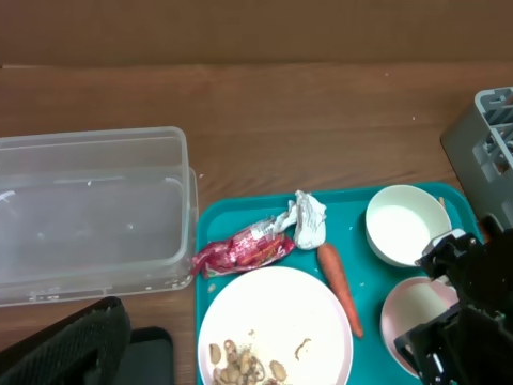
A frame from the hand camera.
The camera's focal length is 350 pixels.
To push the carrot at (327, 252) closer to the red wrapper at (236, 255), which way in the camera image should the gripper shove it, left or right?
left
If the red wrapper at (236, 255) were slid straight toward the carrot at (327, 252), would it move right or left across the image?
right
